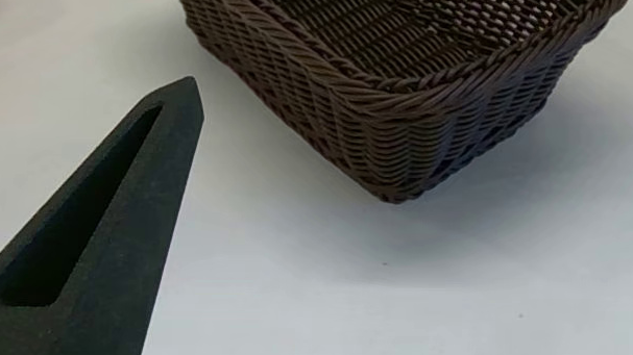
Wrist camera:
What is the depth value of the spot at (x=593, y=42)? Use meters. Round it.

about 0.50 meters

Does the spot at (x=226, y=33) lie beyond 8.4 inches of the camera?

yes

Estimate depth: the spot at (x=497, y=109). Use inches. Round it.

about 15 inches

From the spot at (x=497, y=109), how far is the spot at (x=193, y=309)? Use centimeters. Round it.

about 19 centimeters

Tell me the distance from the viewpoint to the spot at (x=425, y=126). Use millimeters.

about 328 millimeters

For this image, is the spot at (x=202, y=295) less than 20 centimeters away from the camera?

no

